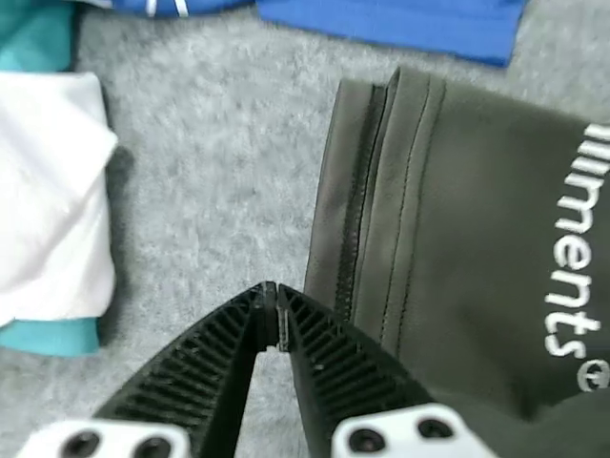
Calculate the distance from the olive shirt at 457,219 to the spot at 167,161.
Roughly 4.5 inches.
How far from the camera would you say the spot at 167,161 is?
Roughly 6.9 inches.
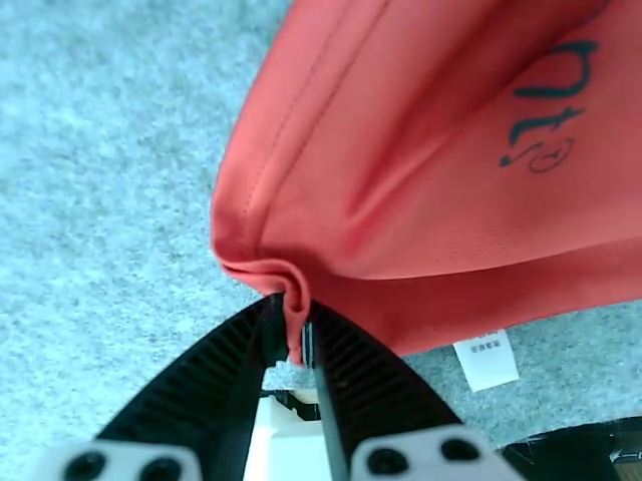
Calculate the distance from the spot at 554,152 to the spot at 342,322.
Roughly 2.7 inches.
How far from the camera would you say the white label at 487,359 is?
Roughly 7.0 inches.
